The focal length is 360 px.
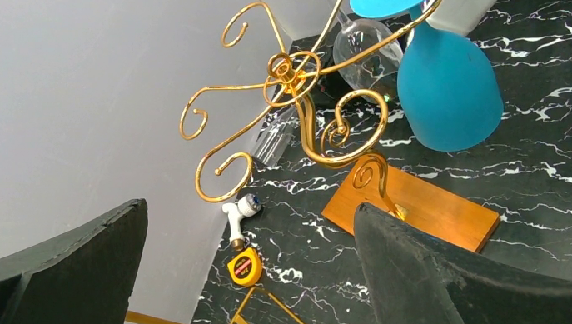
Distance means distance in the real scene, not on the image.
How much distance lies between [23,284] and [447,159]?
1.826 feet

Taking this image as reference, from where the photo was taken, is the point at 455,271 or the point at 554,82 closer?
the point at 455,271

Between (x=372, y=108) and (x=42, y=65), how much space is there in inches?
20.70

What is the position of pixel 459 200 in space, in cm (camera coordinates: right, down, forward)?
(22.4, 5.0, 48.7)

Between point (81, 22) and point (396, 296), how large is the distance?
568mm

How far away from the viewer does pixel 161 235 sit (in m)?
0.605

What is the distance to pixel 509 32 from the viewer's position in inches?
23.17

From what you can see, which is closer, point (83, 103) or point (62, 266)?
point (62, 266)

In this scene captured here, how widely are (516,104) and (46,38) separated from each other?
2.161 ft

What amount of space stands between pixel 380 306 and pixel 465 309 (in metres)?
0.050

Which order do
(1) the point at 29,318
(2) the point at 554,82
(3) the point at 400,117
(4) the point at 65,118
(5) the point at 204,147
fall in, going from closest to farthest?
(1) the point at 29,318 → (4) the point at 65,118 → (2) the point at 554,82 → (3) the point at 400,117 → (5) the point at 204,147

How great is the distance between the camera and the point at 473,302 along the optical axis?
72 mm

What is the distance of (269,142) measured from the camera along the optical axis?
760 millimetres

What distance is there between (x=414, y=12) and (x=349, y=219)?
1.193ft

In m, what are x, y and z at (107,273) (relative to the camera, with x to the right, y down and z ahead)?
(-0.055, 0.034, 0.106)

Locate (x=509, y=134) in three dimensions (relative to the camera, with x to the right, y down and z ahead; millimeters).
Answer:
(304, -37, 514)

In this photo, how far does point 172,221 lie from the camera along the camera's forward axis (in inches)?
24.57

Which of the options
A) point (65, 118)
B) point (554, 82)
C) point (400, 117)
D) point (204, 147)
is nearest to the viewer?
point (65, 118)

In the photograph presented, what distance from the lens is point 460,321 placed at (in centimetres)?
7.6

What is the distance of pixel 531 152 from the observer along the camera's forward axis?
19.28 inches

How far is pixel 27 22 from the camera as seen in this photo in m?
0.445

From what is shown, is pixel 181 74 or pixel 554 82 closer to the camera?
pixel 554 82

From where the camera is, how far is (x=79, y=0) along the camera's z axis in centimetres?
49.6
